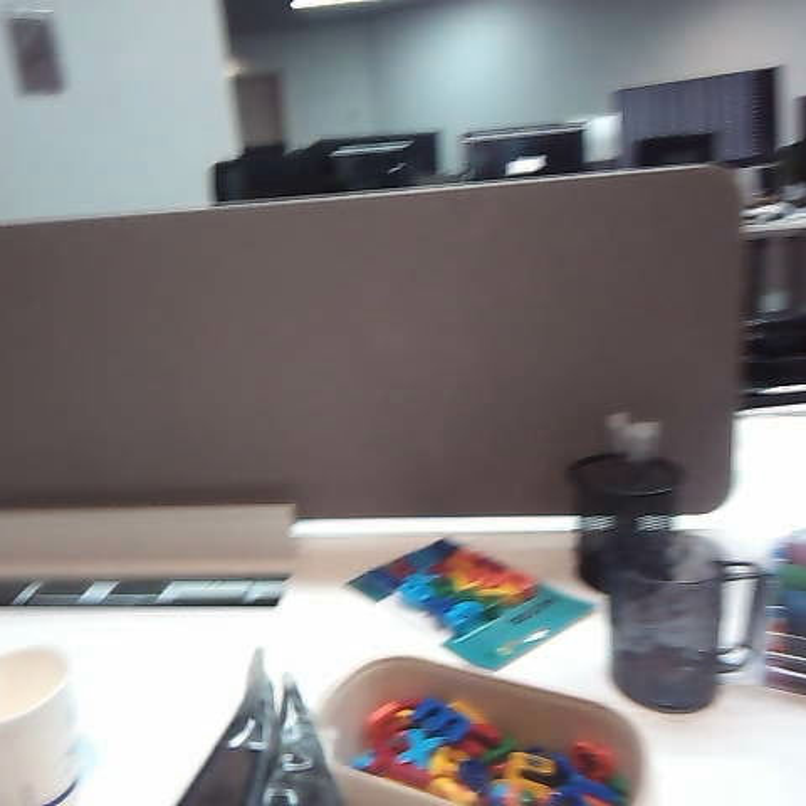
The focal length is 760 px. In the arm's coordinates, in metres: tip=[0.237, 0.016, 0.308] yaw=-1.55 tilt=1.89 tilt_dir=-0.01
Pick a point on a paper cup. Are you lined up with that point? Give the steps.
Paper cup: pixel (15, 722)
Spot straight below the gripper: below the image
Gap right in the image: about -0.193 m
Gap up in the image: about 0.282 m
Image right, in the arm's axes = (cos(yaw), sin(yaw)) = (cos(-1.55), sin(-1.55)) = (0.021, -1.000)
Image up, in the arm's axes = (-sin(yaw), cos(yaw)) = (1.000, 0.021)
Move = gap right * image right + gap up * image up = -0.193 * (0.021, -1.000) + 0.282 * (1.000, 0.021) = (0.278, 0.199) m
Target = tip + move = (0.237, 0.016) + (0.278, 0.199) = (0.515, 0.215) m
Distance to move = sqrt(0.278^2 + 0.199^2) = 0.342 m
Lined up (within 0.02 m)? 0.342 >= 0.02, so no
